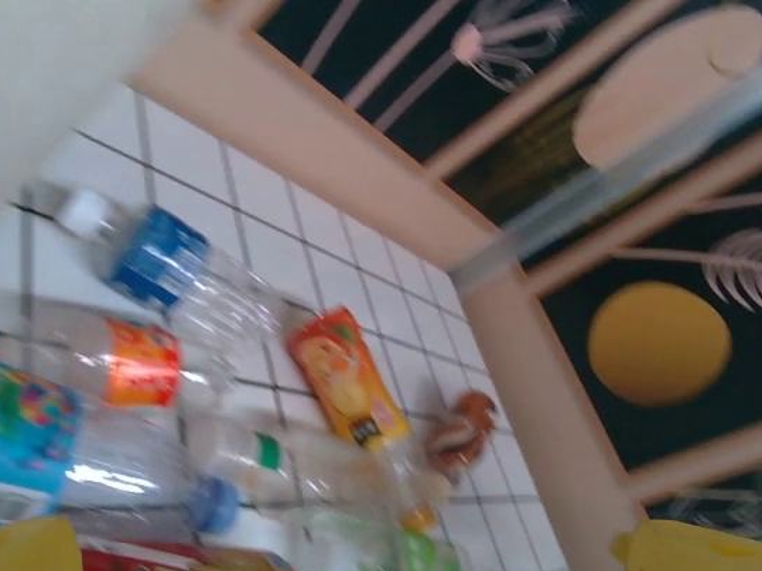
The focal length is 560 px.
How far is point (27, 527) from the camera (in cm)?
8.4
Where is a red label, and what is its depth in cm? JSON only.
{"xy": [144, 361], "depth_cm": 30.9}
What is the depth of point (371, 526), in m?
0.456
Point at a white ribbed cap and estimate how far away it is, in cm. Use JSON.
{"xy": [85, 212], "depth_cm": 34.8}
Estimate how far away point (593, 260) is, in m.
0.876
